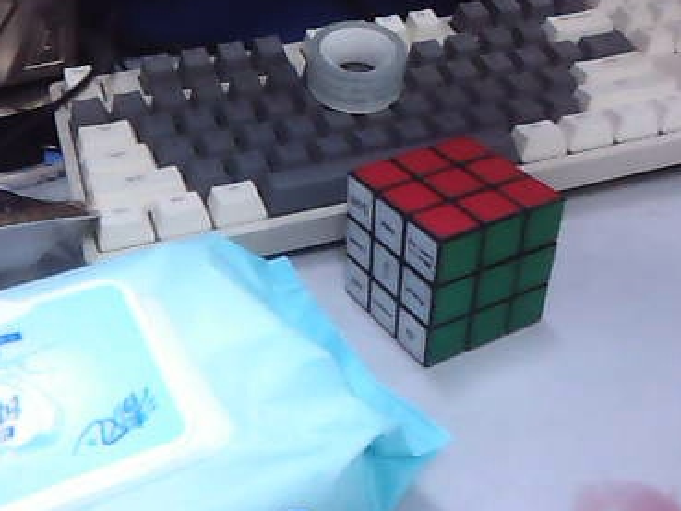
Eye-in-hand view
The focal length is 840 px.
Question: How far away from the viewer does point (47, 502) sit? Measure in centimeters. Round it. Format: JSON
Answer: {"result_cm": 19}

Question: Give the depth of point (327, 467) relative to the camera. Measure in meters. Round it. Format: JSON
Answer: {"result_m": 0.21}

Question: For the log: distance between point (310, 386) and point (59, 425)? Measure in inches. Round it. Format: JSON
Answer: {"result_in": 3}

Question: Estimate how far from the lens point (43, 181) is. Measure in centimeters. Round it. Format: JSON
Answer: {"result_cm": 42}

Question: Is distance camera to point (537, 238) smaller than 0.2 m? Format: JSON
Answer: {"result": false}

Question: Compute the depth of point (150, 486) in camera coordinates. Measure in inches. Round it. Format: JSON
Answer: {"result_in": 8}

